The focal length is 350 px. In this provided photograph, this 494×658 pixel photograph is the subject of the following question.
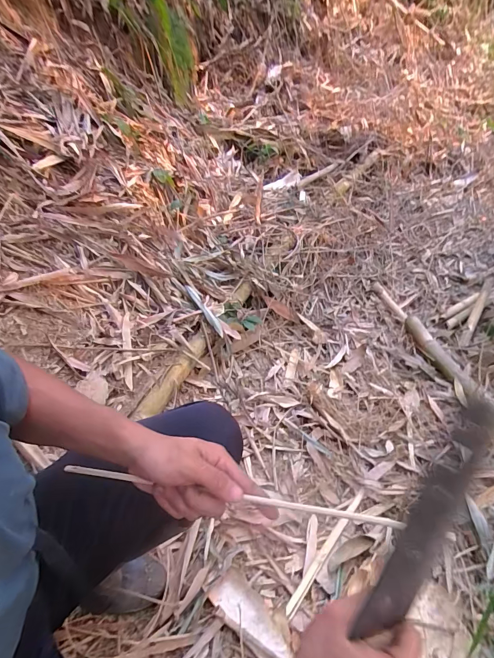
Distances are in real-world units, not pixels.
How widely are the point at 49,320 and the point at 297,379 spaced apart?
0.789 m

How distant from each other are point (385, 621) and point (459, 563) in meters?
0.743

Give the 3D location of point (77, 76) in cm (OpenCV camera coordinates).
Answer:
(-70.8, -105.6, 154.3)

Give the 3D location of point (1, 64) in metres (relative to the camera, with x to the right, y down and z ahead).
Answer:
(-0.933, -0.999, 1.402)

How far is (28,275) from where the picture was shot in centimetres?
97.0

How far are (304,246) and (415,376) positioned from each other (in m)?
0.762

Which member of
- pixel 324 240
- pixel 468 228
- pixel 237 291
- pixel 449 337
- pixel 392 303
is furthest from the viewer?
pixel 468 228

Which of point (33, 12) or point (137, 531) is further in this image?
point (33, 12)

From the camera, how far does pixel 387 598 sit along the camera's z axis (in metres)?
0.267

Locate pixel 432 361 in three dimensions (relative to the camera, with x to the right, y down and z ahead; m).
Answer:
(0.713, 0.129, 1.335)

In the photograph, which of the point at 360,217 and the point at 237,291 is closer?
the point at 237,291

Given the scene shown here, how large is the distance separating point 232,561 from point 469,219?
2.609m

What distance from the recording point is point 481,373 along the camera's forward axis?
129.0 cm

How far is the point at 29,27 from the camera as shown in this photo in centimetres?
152.8

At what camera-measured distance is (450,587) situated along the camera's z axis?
725mm

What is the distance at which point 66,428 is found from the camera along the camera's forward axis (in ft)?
1.243

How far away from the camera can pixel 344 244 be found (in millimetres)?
1901

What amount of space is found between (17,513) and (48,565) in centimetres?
23.3

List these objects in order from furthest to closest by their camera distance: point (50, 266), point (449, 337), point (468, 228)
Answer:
point (468, 228)
point (449, 337)
point (50, 266)

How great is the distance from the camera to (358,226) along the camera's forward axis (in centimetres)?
196.5

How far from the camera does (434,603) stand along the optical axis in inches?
29.28

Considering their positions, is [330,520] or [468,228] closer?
[330,520]

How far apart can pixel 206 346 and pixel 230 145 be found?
1.625 m
